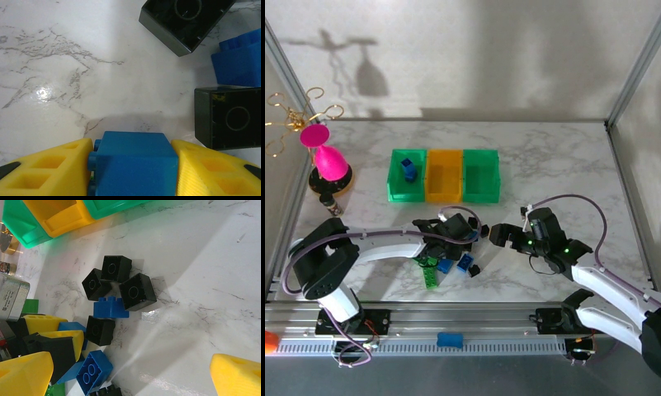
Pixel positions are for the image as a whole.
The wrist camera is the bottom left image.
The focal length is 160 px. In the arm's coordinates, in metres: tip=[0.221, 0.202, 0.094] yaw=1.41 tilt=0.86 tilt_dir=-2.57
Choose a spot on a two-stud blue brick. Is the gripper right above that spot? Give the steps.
Two-stud blue brick: at (94, 371)
Spot straight below the gripper: (183, 347)
Error right in the image ≈ -0.112 m
Error up in the image ≈ -0.037 m
Image right, in the arm's axes = (cos(yaw), sin(yaw)) = (cos(1.41), sin(1.41)) = (0.160, 0.987)
Image up, in the arm's axes = (-sin(yaw), cos(yaw)) = (-0.987, 0.160)
Move = error right × image right + error up × image up = -0.112 × (0.160, 0.987) + (-0.037) × (-0.987, 0.160) = (0.019, -0.116) m
New position = tip + move = (0.221, 0.202) + (0.019, -0.116) = (0.240, 0.086) m
Length of the move = √(0.019² + (-0.116)²) = 0.118 m
Lined up (within 0.02 m)? 0.118 ≥ 0.02, so no
